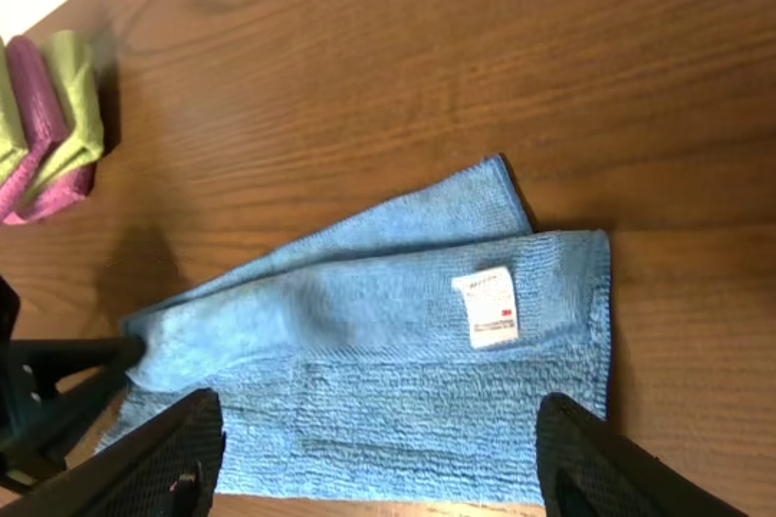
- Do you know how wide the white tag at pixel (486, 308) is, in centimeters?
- Best guess: 2.1 centimeters.
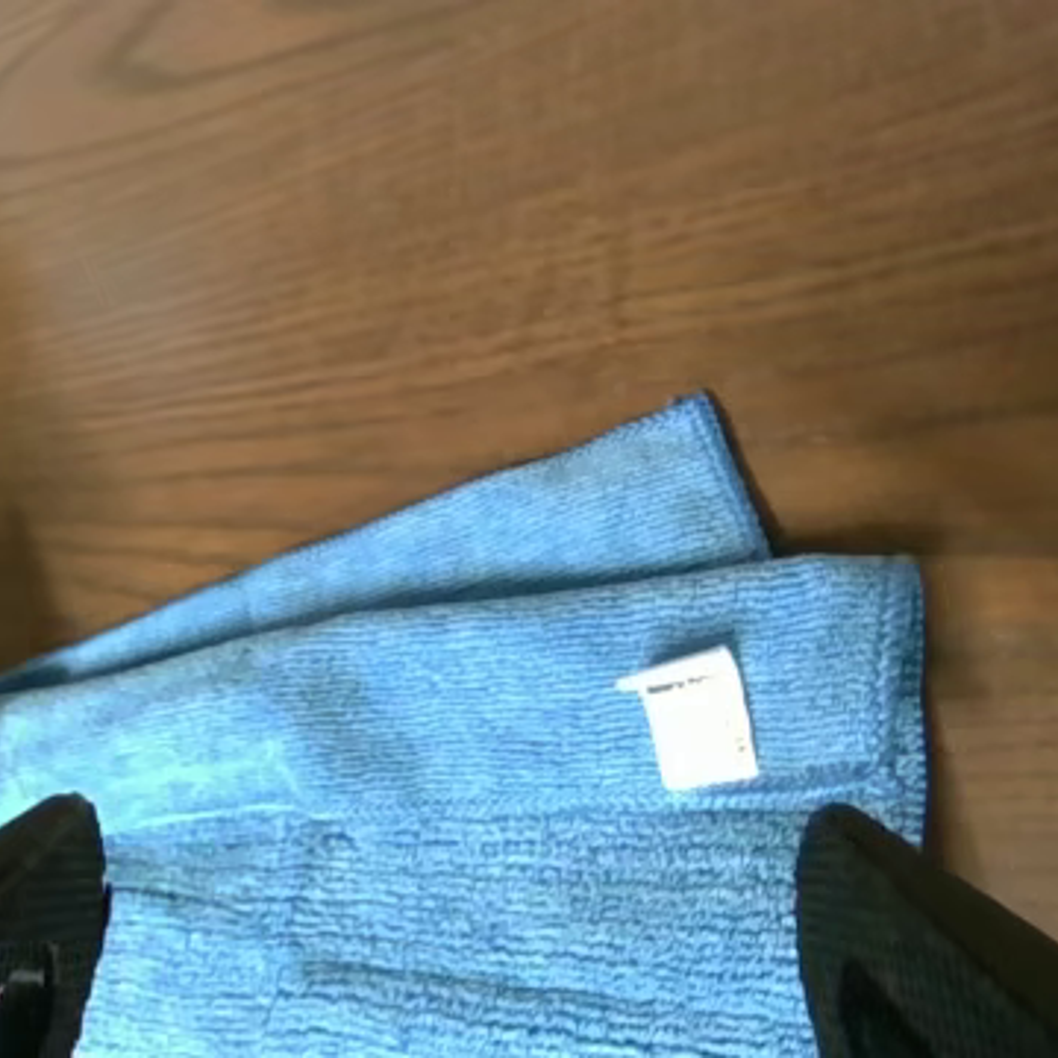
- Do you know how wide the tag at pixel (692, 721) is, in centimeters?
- Best guess: 2.1 centimeters.
